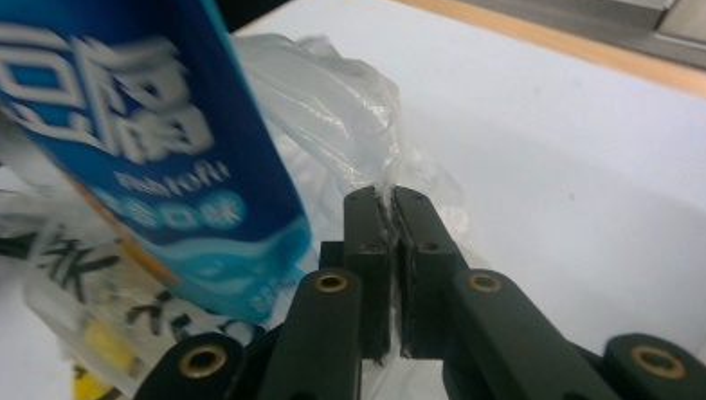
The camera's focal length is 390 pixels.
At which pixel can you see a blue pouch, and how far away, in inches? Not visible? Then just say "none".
[139, 136], 4.3 in
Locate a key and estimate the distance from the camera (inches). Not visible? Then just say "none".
none
